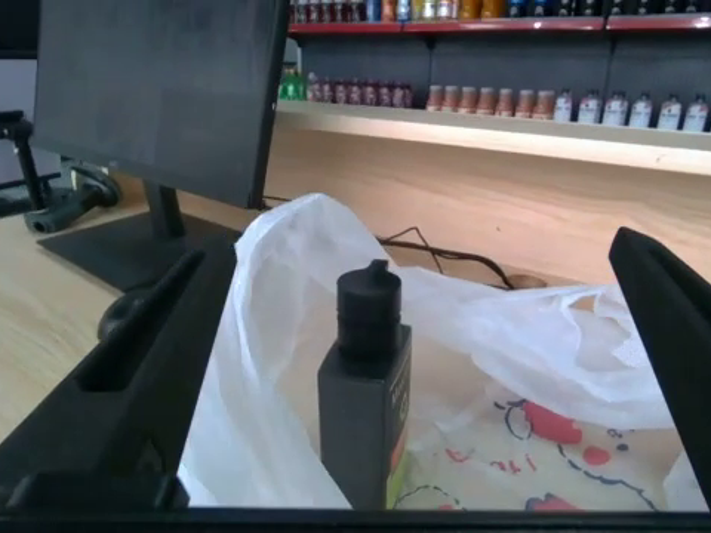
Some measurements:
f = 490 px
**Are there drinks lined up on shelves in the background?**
Yes, rows of drinks are lined up on the shelves at the back.

**What is the distance between the camera and the point located at (73, 200)? Use cm.**
72.6

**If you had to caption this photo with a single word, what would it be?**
Checkout

**I'm wondering how far the point at (376, 367) is from the point located at (73, 200). Use cm.**
67.6

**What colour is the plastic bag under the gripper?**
White

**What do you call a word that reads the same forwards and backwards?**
A palindrome

**Tell me the depth offset from the dark bottle located at (366, 393) to the point at (135, 261). Use cm.**
32.5

